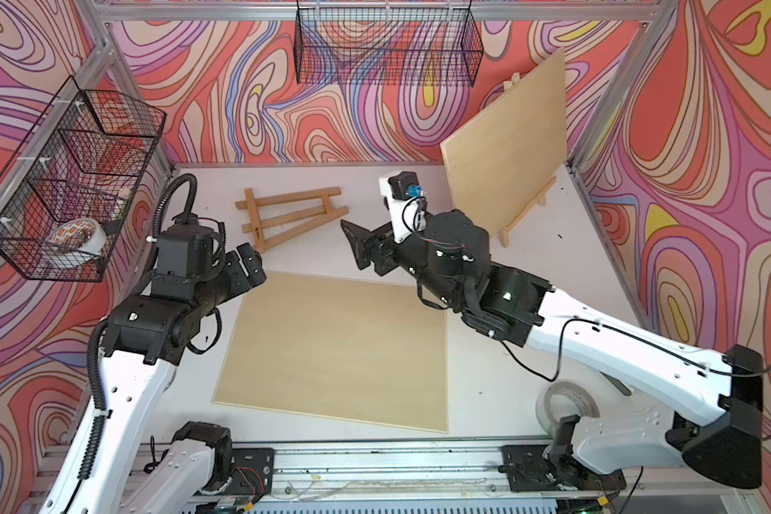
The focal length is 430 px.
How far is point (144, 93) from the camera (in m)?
1.076
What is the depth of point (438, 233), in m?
0.485
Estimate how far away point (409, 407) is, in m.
0.808
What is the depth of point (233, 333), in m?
0.909
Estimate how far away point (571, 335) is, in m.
0.458
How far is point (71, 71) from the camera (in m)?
0.852
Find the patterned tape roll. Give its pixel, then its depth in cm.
(88, 234), 72.8 cm
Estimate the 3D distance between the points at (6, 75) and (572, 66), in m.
1.150
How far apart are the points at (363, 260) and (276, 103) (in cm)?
65.2
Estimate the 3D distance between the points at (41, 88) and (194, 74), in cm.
34.3
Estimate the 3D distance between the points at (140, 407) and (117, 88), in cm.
83.8
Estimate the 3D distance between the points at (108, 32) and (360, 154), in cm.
67.7
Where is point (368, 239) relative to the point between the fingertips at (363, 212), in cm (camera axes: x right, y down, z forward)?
0.5, 3.5, -9.2
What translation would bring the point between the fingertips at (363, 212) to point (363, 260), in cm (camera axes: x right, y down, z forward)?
-0.2, 6.5, -7.6
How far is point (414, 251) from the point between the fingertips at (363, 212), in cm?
13.2
